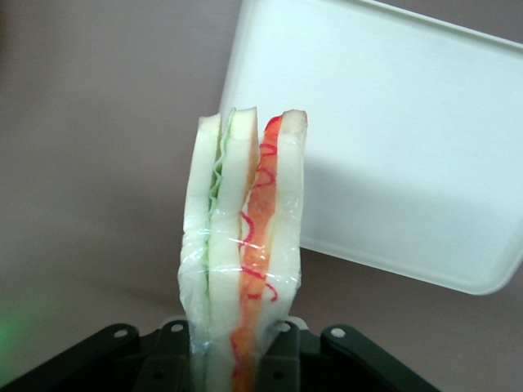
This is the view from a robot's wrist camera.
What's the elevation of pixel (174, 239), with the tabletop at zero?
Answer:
It's 0.0 cm up.
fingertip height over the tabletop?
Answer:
I'd estimate 21.4 cm.
